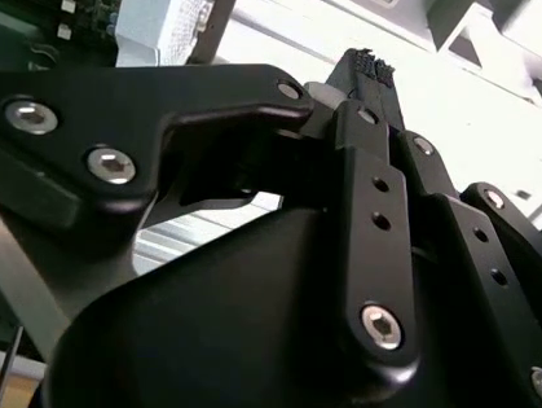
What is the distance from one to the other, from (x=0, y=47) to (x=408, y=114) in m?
0.284

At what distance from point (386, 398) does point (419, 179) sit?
0.062 meters

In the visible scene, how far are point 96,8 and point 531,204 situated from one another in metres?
0.383

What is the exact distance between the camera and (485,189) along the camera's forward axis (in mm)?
129

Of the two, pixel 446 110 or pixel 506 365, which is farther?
pixel 446 110

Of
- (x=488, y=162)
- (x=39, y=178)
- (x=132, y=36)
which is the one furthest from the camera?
(x=488, y=162)

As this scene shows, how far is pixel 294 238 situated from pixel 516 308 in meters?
0.041

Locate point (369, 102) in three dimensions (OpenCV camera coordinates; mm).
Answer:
(28, -28, 141)

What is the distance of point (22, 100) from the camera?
0.080 m

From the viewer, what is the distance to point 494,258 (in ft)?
0.318

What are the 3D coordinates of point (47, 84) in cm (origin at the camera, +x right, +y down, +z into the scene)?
(-3.6, -1.9, 8.5)

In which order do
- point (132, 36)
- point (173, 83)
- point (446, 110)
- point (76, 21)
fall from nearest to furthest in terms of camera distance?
point (173, 83) → point (132, 36) → point (76, 21) → point (446, 110)

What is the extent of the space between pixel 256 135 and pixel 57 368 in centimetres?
6.5

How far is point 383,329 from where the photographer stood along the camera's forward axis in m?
0.071

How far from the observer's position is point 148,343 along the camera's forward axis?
63mm

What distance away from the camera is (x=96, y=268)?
0.078m

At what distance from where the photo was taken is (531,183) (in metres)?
0.425

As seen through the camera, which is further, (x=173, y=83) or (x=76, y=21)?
(x=76, y=21)

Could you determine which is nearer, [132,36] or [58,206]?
[58,206]

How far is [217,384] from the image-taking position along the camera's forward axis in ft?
0.205

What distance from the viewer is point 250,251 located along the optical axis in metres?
0.082

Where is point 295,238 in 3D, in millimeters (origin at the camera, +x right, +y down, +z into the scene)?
(4, 6, 89)

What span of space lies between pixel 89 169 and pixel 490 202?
95 millimetres
